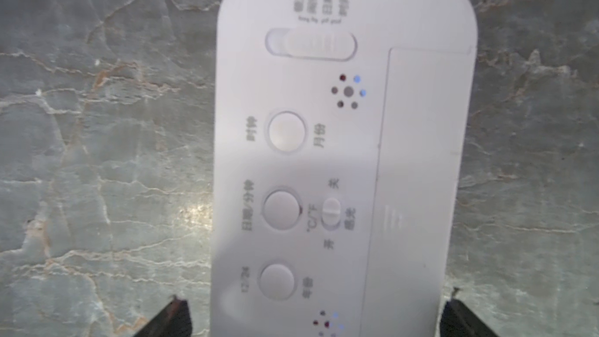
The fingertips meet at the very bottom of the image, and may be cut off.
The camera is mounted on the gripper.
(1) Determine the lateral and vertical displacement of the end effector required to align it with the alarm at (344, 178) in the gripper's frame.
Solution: 0.9 centimeters to the right, 4.1 centimeters up
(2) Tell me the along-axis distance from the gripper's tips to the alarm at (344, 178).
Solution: Approx. 1.5 centimeters
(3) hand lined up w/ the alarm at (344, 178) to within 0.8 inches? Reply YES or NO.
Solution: NO
